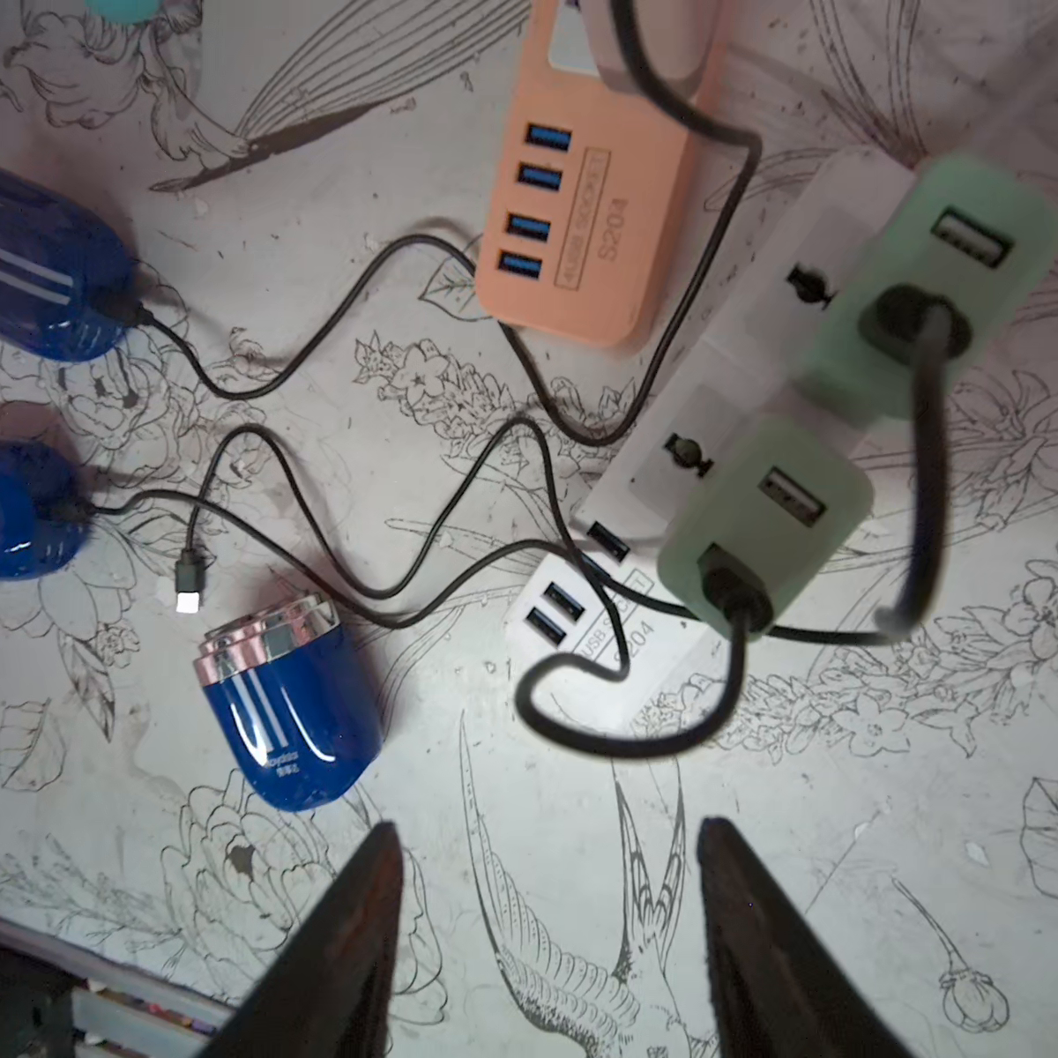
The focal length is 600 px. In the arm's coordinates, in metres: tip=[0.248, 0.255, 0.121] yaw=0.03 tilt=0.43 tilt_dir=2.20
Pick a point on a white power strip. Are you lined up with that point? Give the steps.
White power strip: at (735, 367)
Where the gripper would land: (623, 672)
Offset right in the image ~ 0.028 m
Offset up in the image ~ 0.081 m
Image right, in the arm's axes = (cos(yaw), sin(yaw)) = (cos(0.03), sin(0.03)) = (1.000, 0.030)
Image up, in the arm's axes = (-sin(yaw), cos(yaw)) = (-0.030, 1.000)
Move = offset right * image right + offset up * image up = 0.028 * (1.000, 0.030) + 0.081 * (-0.030, 1.000) = (0.026, 0.082) m
Goal = tip + move = (0.248, 0.255) + (0.026, 0.082) = (0.274, 0.337) m
Length of the move = sqrt(0.026**2 + 0.082**2) = 0.086 m
Lined up (within 0.02 m)? 0.086 >= 0.02, so no
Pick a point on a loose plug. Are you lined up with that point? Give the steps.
Loose plug: at (190, 587)
Where the gripper would land: (623, 672)
Offset right in the image ~ -0.179 m
Offset up in the image ~ 0.007 m
Image right, in the arm's axes = (cos(yaw), sin(yaw)) = (cos(0.03), sin(0.03)) = (1.000, 0.030)
Image up, in the arm's axes = (-sin(yaw), cos(yaw)) = (-0.030, 1.000)
Move = offset right * image right + offset up * image up = -0.179 * (1.000, 0.030) + 0.007 * (-0.030, 1.000) = (-0.179, 0.002) m
Goal = tip + move = (0.248, 0.255) + (-0.179, 0.002) = (0.069, 0.257) m
Length of the move = sqrt((-0.179)**2 + 0.002**2) = 0.179 m
Lined up (within 0.02 m)? 0.179 >= 0.02, so no
